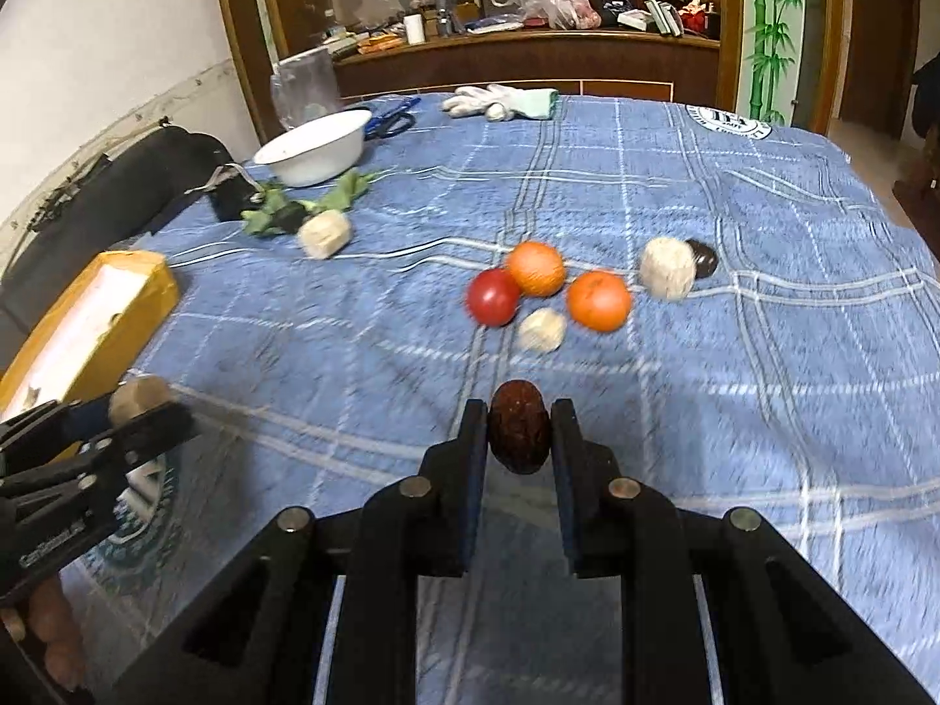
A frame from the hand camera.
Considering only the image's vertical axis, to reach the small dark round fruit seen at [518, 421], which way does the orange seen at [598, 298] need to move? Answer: down
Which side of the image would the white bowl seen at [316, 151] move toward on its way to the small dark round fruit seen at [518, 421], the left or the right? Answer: right
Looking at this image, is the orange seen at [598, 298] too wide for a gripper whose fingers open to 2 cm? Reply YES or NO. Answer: YES.
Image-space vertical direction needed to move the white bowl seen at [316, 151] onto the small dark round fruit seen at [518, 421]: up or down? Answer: down
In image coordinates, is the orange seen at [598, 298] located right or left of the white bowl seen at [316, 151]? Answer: right
